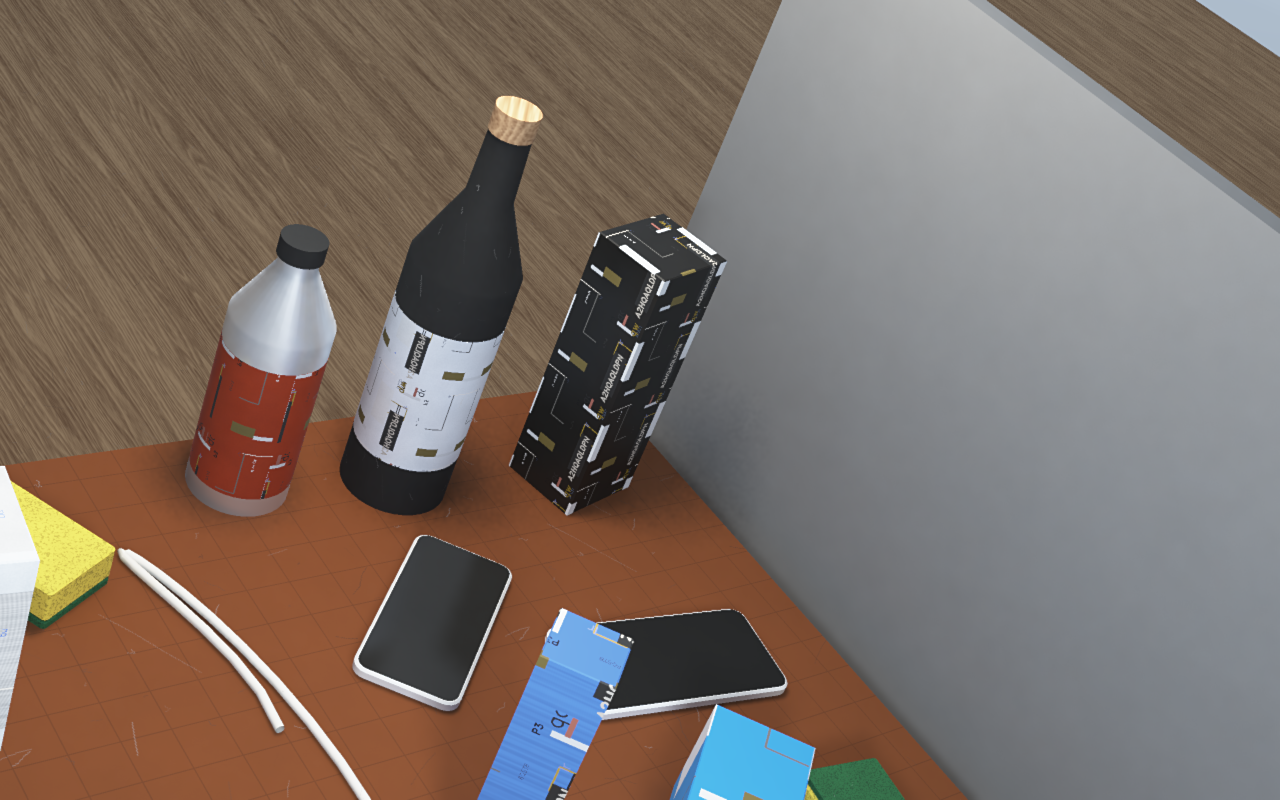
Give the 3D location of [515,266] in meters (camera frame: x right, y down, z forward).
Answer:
(-0.080, -0.085, 1.134)

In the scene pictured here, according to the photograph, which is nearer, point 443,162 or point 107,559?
point 107,559

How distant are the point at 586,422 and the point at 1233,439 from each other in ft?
1.43

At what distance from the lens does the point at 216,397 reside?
1121 mm

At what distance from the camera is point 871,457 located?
4.168ft

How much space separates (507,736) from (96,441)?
4.451ft

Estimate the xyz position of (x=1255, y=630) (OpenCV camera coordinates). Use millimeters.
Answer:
(365, 137, 1051)

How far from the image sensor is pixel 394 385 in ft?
3.82

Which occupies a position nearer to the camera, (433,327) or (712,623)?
(433,327)

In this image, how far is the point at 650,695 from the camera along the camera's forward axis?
45.14 inches

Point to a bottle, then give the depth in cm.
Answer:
(264, 381), 110.0 cm

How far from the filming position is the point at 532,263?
110.79 inches

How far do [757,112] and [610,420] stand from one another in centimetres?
26.5

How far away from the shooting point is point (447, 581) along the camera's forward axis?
1.17 m

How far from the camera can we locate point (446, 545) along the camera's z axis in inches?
47.09

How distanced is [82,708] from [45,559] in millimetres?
95

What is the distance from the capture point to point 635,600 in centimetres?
123.1
